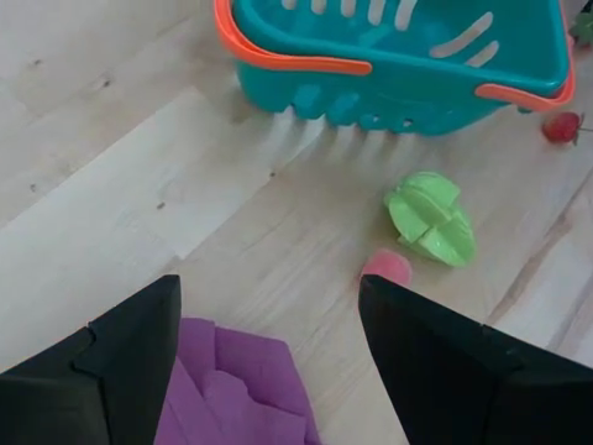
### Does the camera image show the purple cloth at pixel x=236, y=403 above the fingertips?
no

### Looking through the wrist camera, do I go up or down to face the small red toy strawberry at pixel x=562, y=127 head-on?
up

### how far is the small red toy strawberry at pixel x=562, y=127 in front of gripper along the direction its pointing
256 mm

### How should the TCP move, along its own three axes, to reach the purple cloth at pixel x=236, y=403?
11 mm to the left / 92 mm down / 57 mm forward

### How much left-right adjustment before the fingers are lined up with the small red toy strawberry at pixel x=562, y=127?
271 mm to the right

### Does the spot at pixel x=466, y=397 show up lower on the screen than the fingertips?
yes

